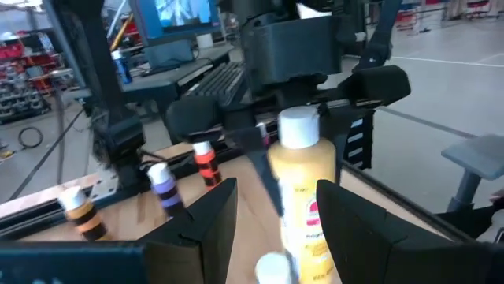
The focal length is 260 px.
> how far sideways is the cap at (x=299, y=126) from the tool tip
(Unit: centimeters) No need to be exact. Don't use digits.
right by two centimetres
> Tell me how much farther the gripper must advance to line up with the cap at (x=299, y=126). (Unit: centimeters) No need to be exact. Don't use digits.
seven centimetres
